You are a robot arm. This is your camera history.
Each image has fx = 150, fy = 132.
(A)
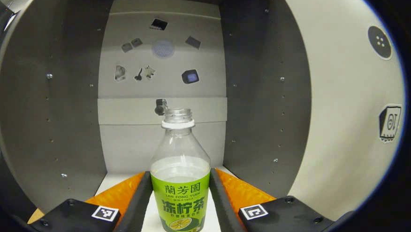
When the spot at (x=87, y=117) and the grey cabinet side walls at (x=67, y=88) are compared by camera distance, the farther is the spot at (x=87, y=117).
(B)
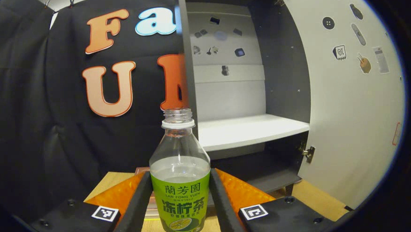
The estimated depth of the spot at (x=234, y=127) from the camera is 457 mm.
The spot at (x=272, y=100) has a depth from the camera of 605 mm.
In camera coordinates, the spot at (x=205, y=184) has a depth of 135 mm.
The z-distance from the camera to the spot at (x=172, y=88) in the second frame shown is 727 mm.
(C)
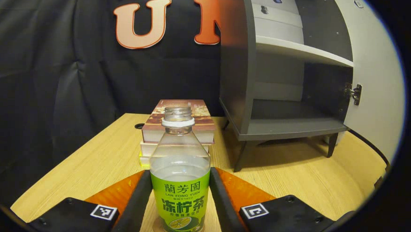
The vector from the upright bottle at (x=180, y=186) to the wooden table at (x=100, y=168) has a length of 347 mm.
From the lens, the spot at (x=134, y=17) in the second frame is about 642 mm away.
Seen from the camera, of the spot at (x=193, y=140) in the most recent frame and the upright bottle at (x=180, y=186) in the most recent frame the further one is the spot at (x=193, y=140) in the most recent frame.
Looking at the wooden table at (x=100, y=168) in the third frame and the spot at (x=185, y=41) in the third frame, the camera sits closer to the wooden table at (x=100, y=168) in the third frame.
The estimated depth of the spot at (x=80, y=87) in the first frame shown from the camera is 220 mm.
